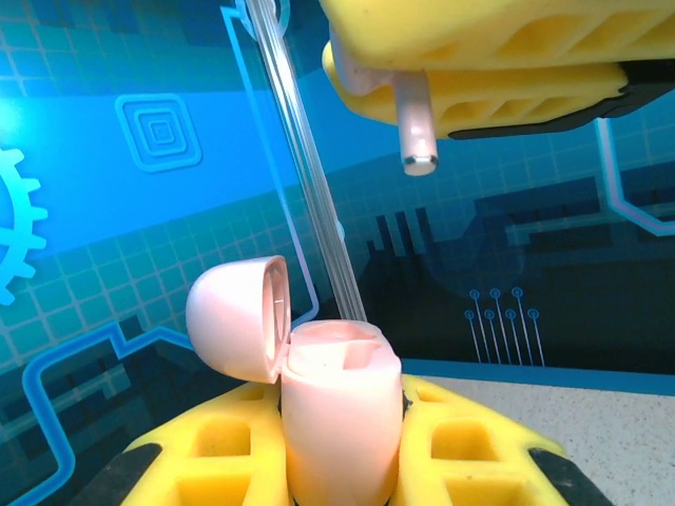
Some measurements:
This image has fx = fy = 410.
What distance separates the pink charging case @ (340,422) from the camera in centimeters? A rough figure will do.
6 cm

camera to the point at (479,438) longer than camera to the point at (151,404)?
no

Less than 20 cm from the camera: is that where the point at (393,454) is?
yes

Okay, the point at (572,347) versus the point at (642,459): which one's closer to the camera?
the point at (642,459)

